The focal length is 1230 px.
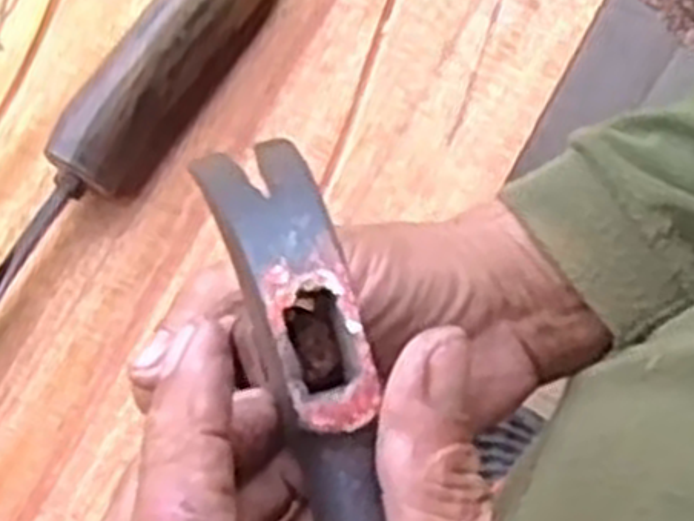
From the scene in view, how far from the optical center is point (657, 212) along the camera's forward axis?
390 millimetres

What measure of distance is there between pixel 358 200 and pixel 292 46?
0.069m

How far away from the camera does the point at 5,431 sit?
0.445 m

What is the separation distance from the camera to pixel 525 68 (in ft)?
1.619

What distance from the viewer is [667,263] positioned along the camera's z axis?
39.4 cm

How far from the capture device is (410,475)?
0.824 ft

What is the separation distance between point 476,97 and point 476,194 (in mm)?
39

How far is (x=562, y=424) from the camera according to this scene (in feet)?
1.322

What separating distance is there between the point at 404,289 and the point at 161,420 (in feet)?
0.533

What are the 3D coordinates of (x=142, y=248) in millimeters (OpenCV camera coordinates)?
(-78, -4, 467)

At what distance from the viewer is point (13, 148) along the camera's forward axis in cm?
47.5

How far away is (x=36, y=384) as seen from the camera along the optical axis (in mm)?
451

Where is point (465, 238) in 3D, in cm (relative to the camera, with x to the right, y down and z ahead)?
(3.9, -0.6, 40.8)

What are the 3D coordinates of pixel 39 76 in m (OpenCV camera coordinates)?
(-0.120, -0.071, 0.483)

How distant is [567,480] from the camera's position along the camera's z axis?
37.6 centimetres
